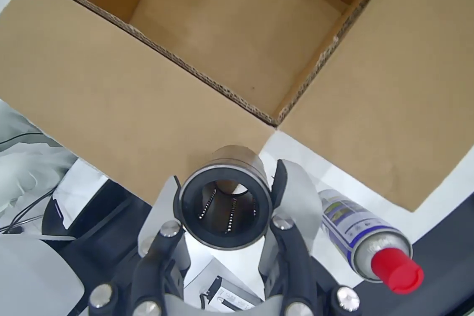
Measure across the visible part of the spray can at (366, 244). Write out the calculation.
True size: about 6.5 cm
Endpoints: (351, 268), (382, 219)
Size in the image = sqrt((382 - 351)^2 + (268 - 219)^2) = 58 px
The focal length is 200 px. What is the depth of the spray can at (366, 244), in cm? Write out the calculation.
Distance from the camera = focal length * true size / size in the image = 200 * 6.5 / 58 = 22.4 cm
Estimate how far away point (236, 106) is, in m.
0.18
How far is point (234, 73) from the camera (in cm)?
32.0
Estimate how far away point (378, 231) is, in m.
0.20
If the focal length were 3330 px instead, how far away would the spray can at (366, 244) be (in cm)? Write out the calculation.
Distance from the camera = focal length * true size / size in the image = 3330 * 6.5 / 58 = 373.2 cm
